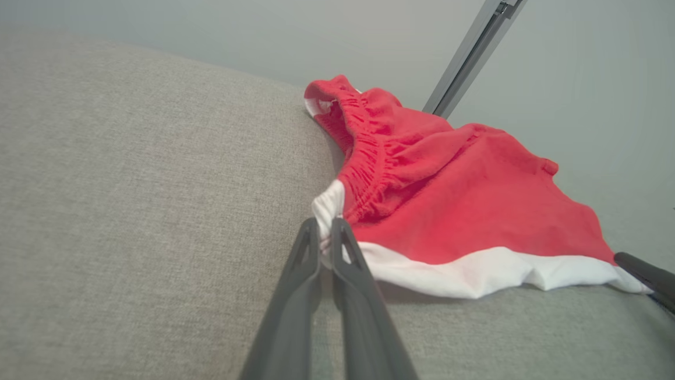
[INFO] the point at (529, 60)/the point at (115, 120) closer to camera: the point at (115, 120)
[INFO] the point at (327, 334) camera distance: 11.9 centimeters
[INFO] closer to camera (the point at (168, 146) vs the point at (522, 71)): the point at (168, 146)
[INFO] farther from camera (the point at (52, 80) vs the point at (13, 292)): the point at (52, 80)
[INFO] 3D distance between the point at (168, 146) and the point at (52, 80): 10.8 centimeters
